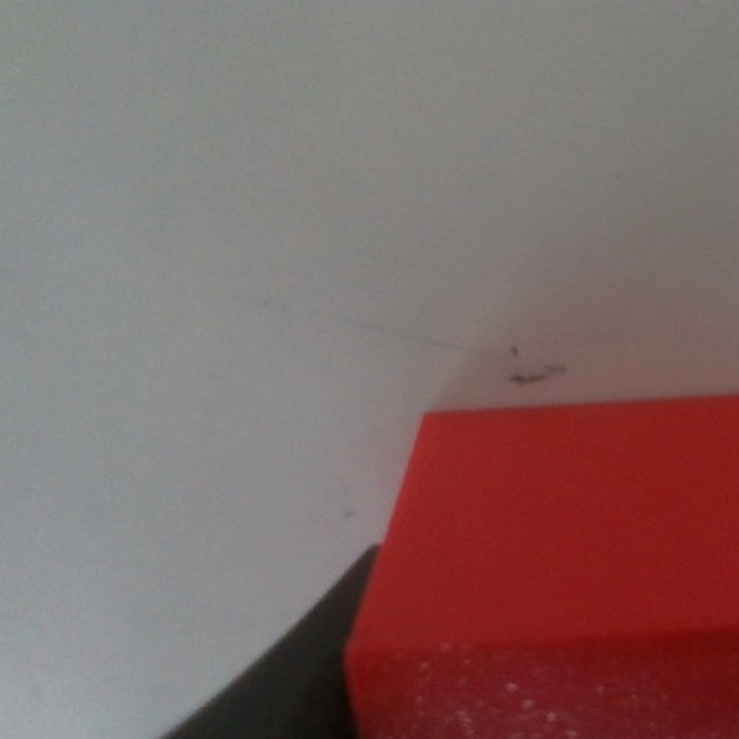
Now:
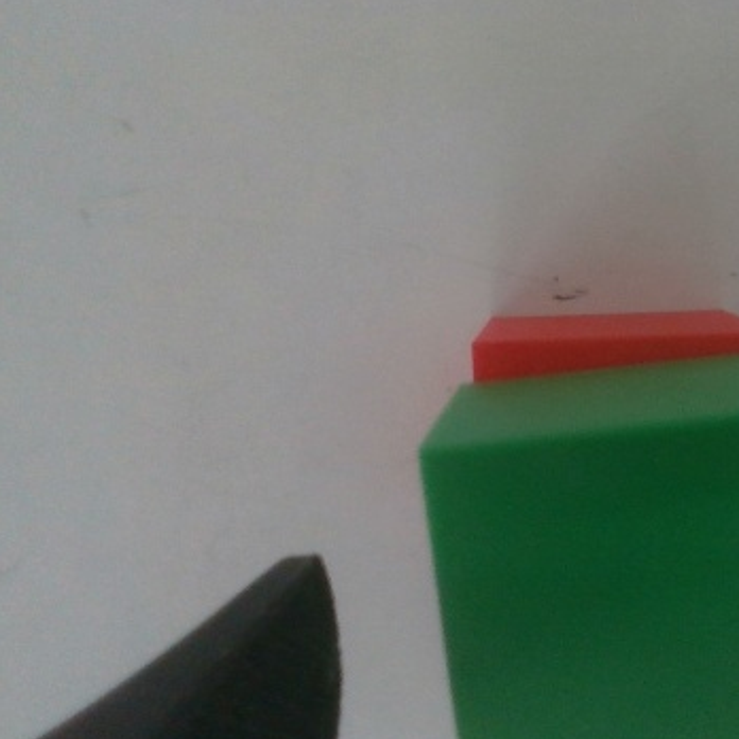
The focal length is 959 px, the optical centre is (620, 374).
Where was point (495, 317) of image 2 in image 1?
[427, 413]
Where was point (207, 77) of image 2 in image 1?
out of view
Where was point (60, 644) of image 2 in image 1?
out of view
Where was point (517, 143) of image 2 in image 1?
[443, 135]
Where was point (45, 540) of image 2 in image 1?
out of view
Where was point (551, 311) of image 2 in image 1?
[507, 398]
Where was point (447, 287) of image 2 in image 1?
[337, 368]
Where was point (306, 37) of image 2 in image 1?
out of view
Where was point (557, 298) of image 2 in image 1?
[517, 379]
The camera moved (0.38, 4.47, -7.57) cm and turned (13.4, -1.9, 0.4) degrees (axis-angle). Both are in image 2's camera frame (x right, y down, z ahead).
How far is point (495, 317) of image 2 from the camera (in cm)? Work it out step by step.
Match in image 1: (427, 413)
Lens distortion: small
With the camera's turn undone = (427, 413) rotated by (-13.4, 1.9, -0.4) degrees = (454, 644)
Disparity in y = 644 − 317 = 327 px
Pixels from centre = 644 − 374 = 270 px
Depth = (focal length × move down − pixels from centre × move ahead) ÷ disparity = (959 × 4.47 − 270 × (-7.57)) ÷ 327 = (4286.73 − (-2043.9)) ÷ 327 = 6330.63 ÷ 327 = 19.4 cm
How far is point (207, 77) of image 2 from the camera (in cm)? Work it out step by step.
Match in image 1: out of view, so can't triangulate
Estimated depth ≈ 18.3 cm
